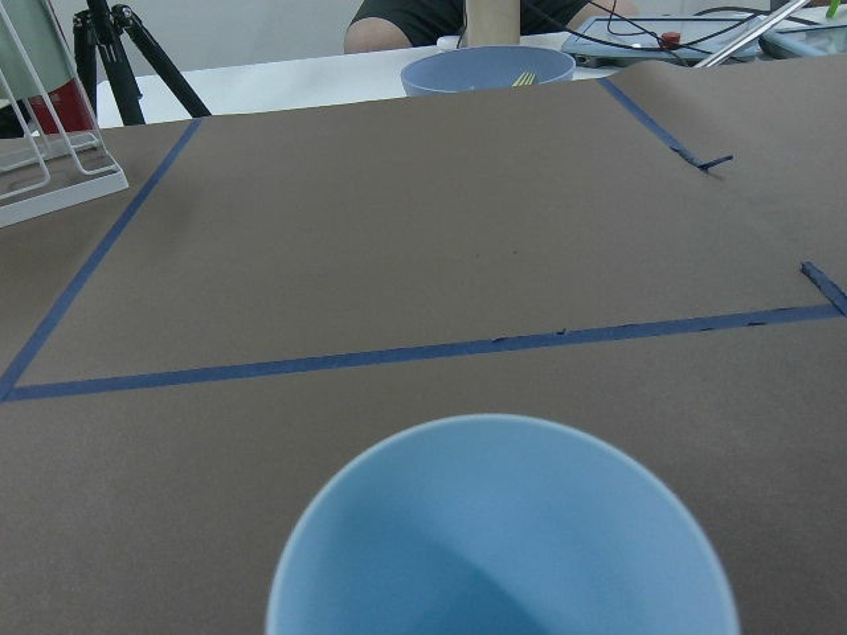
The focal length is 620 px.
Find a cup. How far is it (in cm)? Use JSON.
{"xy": [503, 543], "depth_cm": 15.2}
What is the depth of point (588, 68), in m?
0.984
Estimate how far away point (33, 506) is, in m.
0.234
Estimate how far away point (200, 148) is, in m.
0.540
